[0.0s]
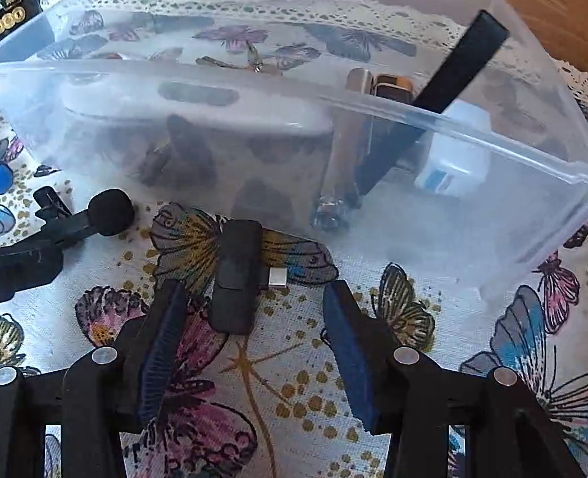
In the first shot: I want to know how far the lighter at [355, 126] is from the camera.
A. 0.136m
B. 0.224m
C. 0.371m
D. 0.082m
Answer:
D
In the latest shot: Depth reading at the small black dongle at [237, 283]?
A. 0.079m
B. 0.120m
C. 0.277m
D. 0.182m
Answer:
B
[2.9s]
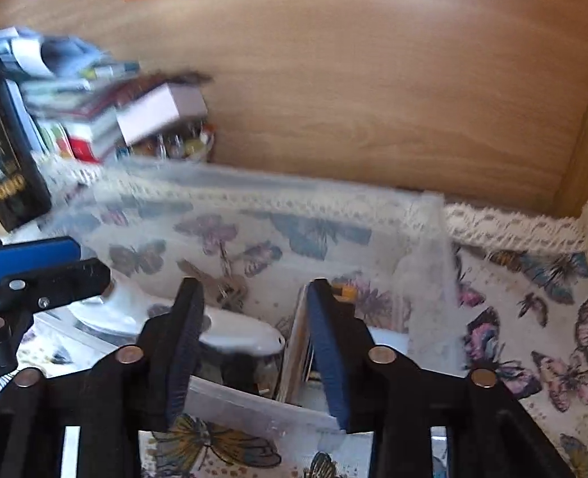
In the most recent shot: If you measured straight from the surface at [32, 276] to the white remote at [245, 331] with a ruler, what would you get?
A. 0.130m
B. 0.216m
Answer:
A
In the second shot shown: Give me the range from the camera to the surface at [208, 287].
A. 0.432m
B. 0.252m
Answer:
B
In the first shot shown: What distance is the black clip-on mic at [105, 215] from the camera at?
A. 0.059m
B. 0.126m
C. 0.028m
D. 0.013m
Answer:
B
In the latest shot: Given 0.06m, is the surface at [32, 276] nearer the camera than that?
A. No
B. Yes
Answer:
A
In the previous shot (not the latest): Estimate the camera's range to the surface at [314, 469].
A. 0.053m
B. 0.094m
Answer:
B
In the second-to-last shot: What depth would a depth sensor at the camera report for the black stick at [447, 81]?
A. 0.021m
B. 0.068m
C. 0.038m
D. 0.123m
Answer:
B
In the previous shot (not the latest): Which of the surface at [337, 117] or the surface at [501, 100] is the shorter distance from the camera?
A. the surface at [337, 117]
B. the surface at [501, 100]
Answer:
A
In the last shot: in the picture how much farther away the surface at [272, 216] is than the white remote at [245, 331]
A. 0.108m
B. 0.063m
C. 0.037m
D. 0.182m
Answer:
A
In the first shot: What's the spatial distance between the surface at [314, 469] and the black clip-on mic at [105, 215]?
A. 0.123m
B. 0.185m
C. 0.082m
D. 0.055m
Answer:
A
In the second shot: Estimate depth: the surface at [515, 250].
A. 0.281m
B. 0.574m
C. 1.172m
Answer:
A
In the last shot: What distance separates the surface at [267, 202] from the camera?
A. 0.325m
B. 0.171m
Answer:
A
